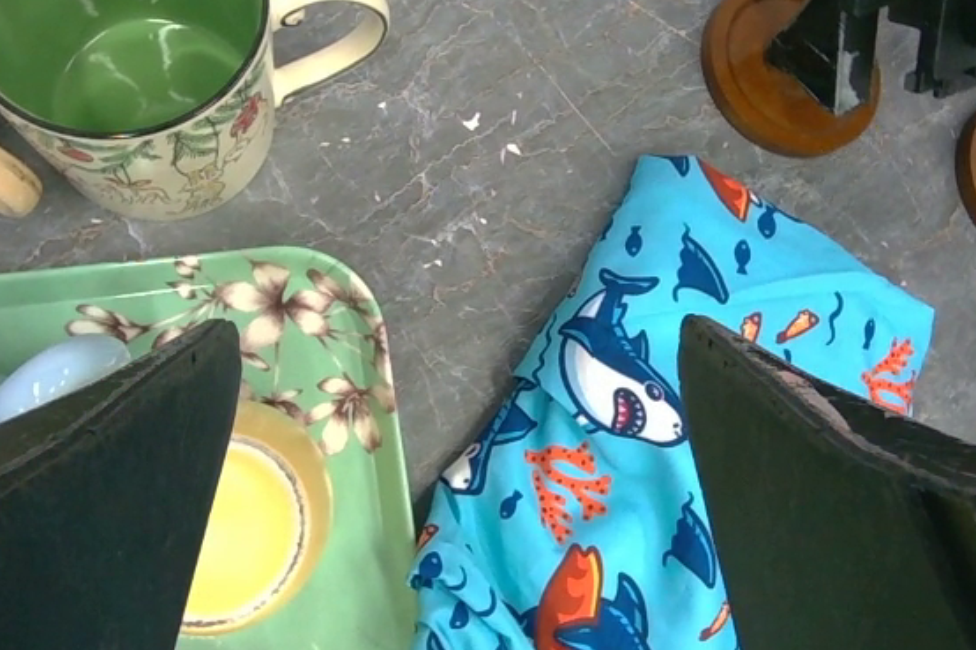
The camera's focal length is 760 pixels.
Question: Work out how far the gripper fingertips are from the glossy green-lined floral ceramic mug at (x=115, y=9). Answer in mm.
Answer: 255 mm

